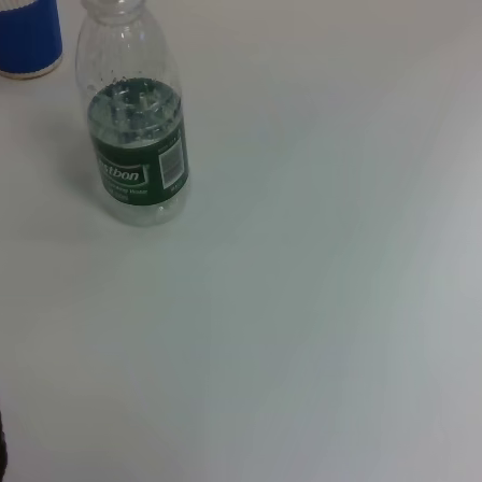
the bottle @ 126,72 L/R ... left
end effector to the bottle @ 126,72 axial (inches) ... 11
